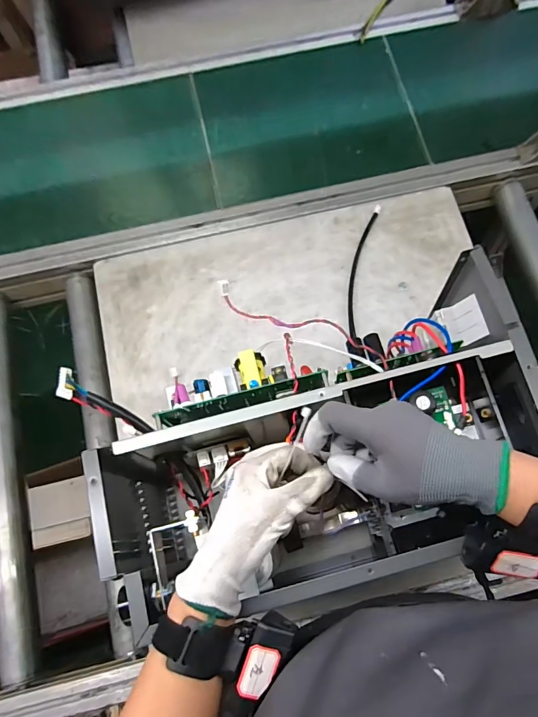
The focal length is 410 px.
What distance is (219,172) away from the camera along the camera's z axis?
0.771 m

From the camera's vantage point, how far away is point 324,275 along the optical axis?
2.247 ft

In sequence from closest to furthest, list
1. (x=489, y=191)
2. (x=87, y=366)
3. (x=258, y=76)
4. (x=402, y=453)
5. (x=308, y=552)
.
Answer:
(x=402, y=453) < (x=308, y=552) < (x=87, y=366) < (x=489, y=191) < (x=258, y=76)

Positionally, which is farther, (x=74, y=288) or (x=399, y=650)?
(x=74, y=288)

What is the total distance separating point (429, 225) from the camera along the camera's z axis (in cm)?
69.9

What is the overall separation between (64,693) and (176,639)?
14.54 inches

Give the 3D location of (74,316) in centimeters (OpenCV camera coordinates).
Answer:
(-29.8, -5.0, 71.6)

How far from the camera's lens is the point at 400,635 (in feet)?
0.759

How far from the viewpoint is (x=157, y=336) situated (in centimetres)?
66.9

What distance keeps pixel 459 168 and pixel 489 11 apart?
1.129ft

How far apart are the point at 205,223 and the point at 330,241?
205 mm

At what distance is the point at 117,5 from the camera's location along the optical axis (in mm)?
998

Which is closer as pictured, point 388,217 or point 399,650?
point 399,650

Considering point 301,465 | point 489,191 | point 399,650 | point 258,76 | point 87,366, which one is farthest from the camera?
point 258,76

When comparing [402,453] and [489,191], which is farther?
[489,191]

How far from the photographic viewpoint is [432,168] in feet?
2.429

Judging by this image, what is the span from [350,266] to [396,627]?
54.3 cm

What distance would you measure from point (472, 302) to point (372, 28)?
2.160 feet

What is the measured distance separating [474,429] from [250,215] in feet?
1.662

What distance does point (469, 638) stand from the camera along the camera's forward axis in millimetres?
199

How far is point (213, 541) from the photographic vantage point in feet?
0.973

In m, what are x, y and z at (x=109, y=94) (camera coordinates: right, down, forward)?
(-0.269, -0.444, 0.885)

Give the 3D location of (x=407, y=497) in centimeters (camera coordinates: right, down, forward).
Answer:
(10.1, 10.2, 27.3)
